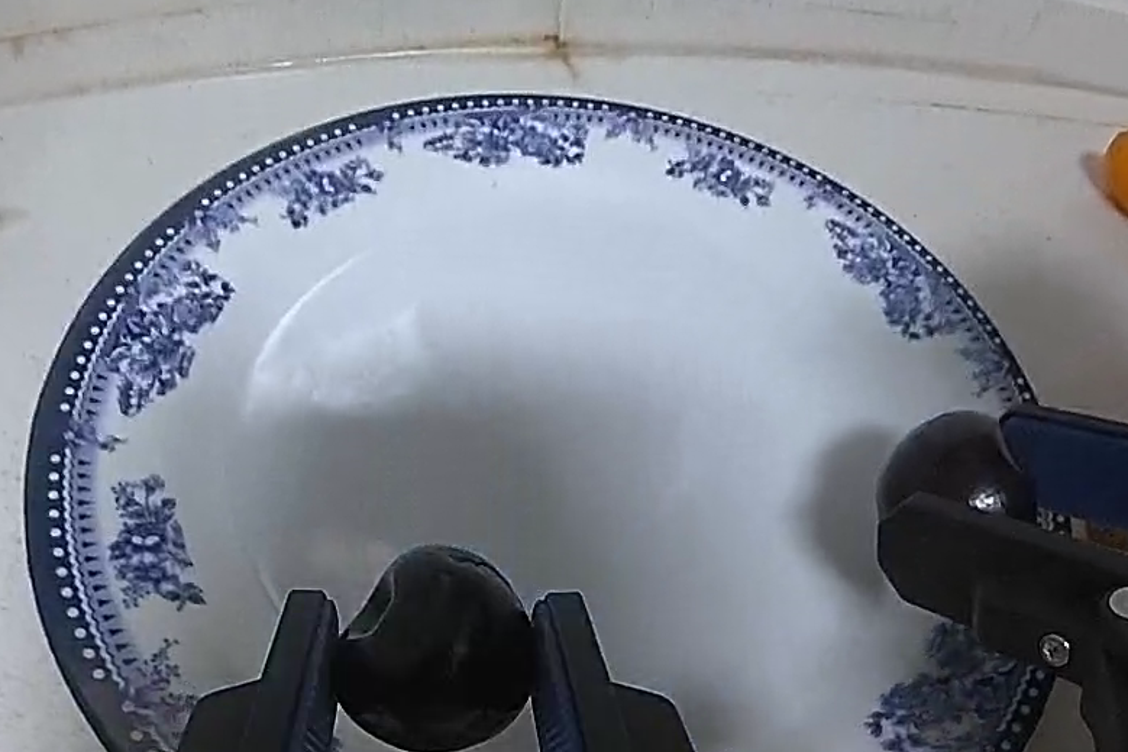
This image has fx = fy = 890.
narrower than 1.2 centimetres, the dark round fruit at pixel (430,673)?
no
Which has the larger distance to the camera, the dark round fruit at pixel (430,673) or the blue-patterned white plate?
The blue-patterned white plate is the farther one.
